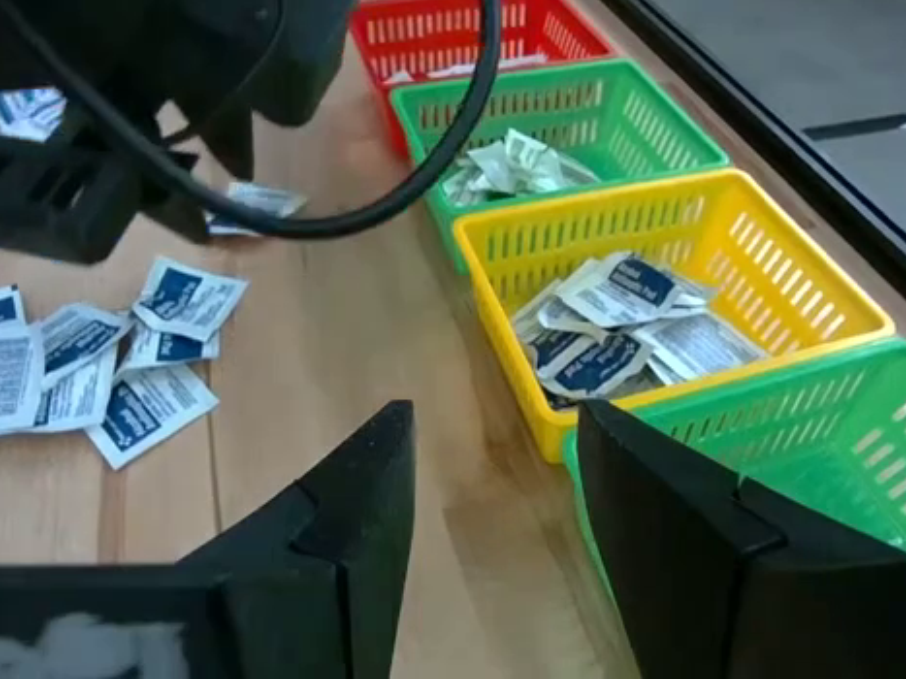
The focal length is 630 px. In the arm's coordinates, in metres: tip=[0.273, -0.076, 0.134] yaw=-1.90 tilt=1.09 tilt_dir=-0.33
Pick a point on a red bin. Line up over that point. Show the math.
Red bin: pixel (418, 30)
Going straight down, the gripper lands at: (486, 664)
Error right in the image: about -0.034 m
Error up in the image: about 0.392 m
Image right, in the arm's axes = (cos(yaw), sin(yaw)) = (cos(-1.90), sin(-1.90)) = (-0.323, -0.946)
Image up, in the arm's axes = (-sin(yaw), cos(yaw)) = (0.946, -0.323)
Move = error right * image right + error up * image up = -0.034 * (-0.323, -0.946) + 0.392 * (0.946, -0.323) = (0.382, -0.094) m
Goal = tip + move = (0.273, -0.076) + (0.382, -0.094) = (0.655, -0.170) m
Distance to move = sqrt(0.382^2 + (-0.094)^2) = 0.393 m
Already lined up (within 0.02 m)? 0.393 >= 0.02, so no
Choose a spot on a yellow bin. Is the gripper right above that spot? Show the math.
Yellow bin: pixel (701, 224)
Going straight down, the gripper lands at: (486, 664)
Error right in the image: about 0.119 m
Error up in the image: about 0.200 m
Image right, in the arm's axes = (cos(yaw), sin(yaw)) = (cos(-1.90), sin(-1.90)) = (-0.323, -0.946)
Image up, in the arm's axes = (-sin(yaw), cos(yaw)) = (0.946, -0.323)
Move = error right * image right + error up * image up = 0.119 * (-0.323, -0.946) + 0.200 * (0.946, -0.323) = (0.151, -0.177) m
Goal = tip + move = (0.273, -0.076) + (0.151, -0.177) = (0.424, -0.253) m
Distance to move = sqrt(0.151^2 + (-0.177)^2) = 0.233 m
Lined up (within 0.02 m)? 0.233 >= 0.02, so no
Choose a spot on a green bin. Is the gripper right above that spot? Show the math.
Green bin: pixel (594, 107)
Going straight down, the gripper lands at: (486, 664)
Error right in the image: about 0.079 m
Error up in the image: about 0.307 m
Image right, in the arm's axes = (cos(yaw), sin(yaw)) = (cos(-1.90), sin(-1.90)) = (-0.323, -0.946)
Image up, in the arm's axes = (-sin(yaw), cos(yaw)) = (0.946, -0.323)
Move = error right * image right + error up * image up = 0.079 * (-0.323, -0.946) + 0.307 * (0.946, -0.323) = (0.265, -0.174) m
Goal = tip + move = (0.273, -0.076) + (0.265, -0.174) = (0.538, -0.250) m
Distance to move = sqrt(0.265^2 + (-0.174)^2) = 0.317 m
Lined up (within 0.02 m)? 0.317 >= 0.02, so no
